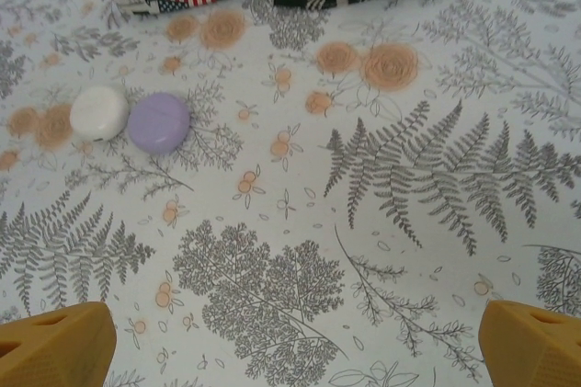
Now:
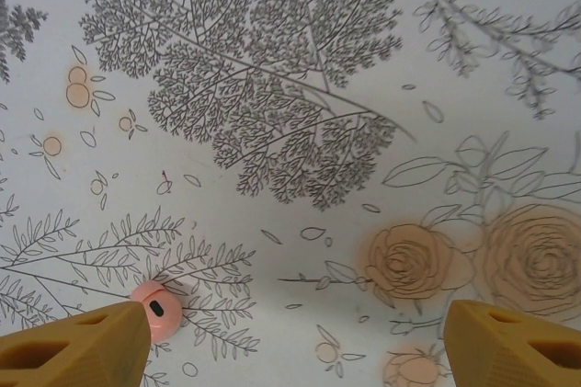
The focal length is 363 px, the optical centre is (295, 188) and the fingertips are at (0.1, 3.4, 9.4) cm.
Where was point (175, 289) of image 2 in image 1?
out of view
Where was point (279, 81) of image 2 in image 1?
[277, 311]
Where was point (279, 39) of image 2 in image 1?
[279, 288]
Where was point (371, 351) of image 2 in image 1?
out of view
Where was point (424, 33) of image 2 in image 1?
[355, 298]
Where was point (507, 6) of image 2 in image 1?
[397, 291]
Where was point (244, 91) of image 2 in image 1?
[257, 314]
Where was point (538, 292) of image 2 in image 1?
out of view
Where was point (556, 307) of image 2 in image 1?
out of view
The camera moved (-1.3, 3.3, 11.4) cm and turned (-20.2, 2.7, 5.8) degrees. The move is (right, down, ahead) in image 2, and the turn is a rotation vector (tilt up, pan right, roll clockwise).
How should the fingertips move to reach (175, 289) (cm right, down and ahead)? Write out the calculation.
Match in image 1: out of view, so can't triangulate
Estimated depth ≈ 14.1 cm
Right of the camera = (x − centre x) × depth / focal length = (175 − 295) × 14.1 / 363 = -4.7 cm
Down from the camera = (y − centre y) × depth / focal length = (289 − 188) × 14.1 / 363 = 3.9 cm
From the fingertips = (right, down, depth) − fingertips = (-4.7, 3.9, 14.1) − (0.1, 3.4, 9.4) = (-4.8, 0.5, 4.7) cm
Between the fingers? no
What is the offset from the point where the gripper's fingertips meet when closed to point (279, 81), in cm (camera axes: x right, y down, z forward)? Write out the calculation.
Match in image 1: (277, 311)
Lens distortion: small
Corrected for the turn = (277, 311) rotated by (20.2, -2.7, -5.8) degrees = (267, 181)
Disparity in y = 181 − 81 = 100 px
Pixels from centre = 181 − 188 = -7 px
Depth = (focal length × move down − pixels from centre × move ahead) / disparity = (363 × 3.3 − (-7) × 11.4) / 100 = (1197.9 − (-79.8)) / 100 = 1277.7 / 100 = 12.8 cm
Right of the camera = (x − centre x) × depth / focal length = (279 − 295) × 12.8 / 363 = -0.6 cm
Down from the camera = (y − centre y) × depth / focal length = (81 − 188) × 12.8 / 363 = -3.8 cm
From the fingertips = (right, down, depth) − fingertips = (-0.6, -3.8, 12.8) − (0.1, 3.4, 9.4) = (-0.7, -7.2, 3.4) cm
Between the fingers? no
